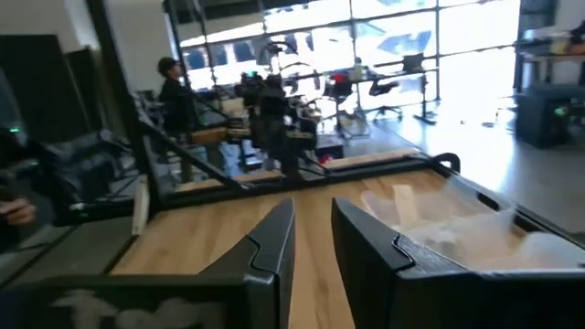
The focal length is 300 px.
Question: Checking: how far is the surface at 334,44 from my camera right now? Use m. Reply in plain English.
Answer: Its depth is about 4.45 meters.

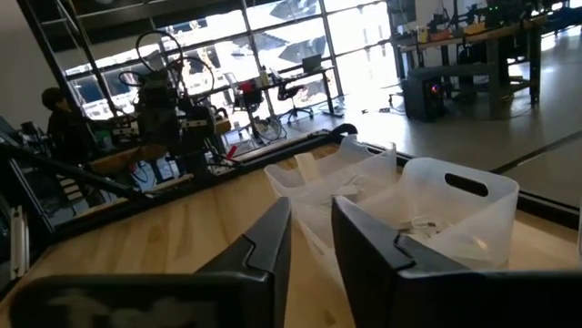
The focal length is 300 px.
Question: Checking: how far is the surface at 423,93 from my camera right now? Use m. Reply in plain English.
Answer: Its depth is about 3.38 meters.

